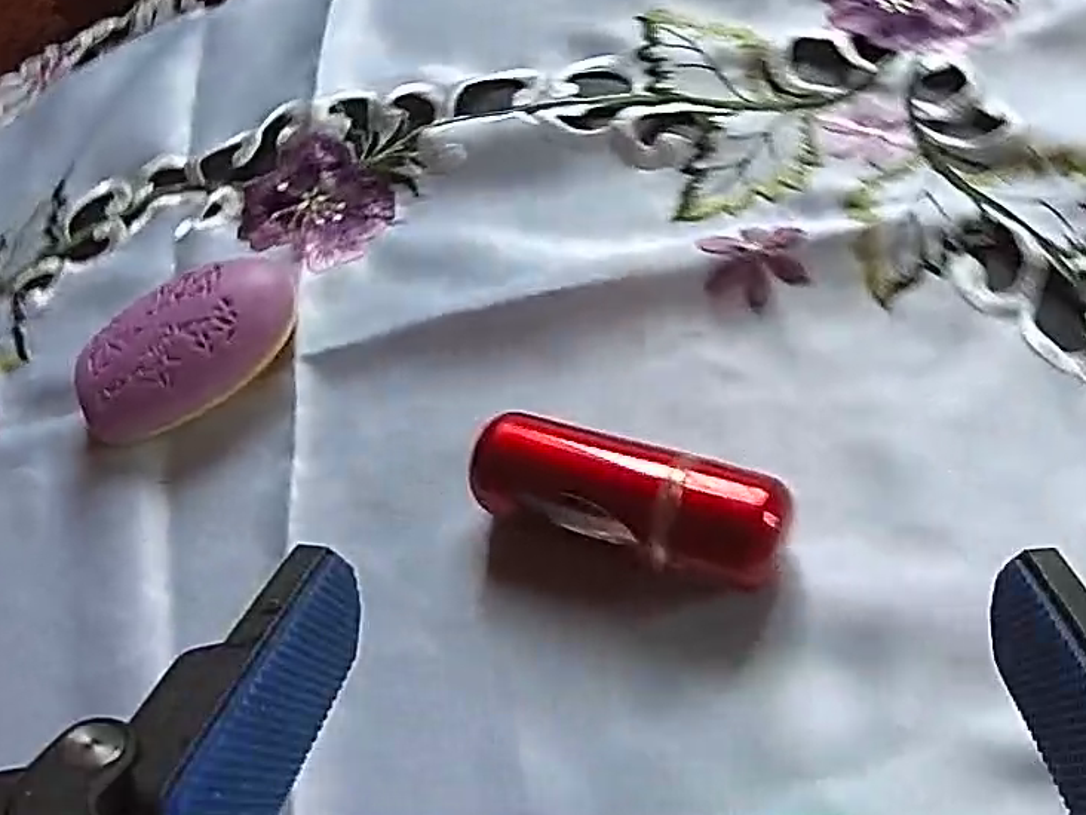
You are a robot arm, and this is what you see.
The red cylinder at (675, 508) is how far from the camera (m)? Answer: Its depth is about 0.185 metres.
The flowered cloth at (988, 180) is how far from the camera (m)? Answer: Its depth is about 0.249 metres.
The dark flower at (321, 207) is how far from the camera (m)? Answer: Its depth is about 0.278 metres.
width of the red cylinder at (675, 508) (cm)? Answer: 2.3 centimetres wide.
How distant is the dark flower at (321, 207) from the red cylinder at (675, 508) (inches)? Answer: approx 6.5 inches
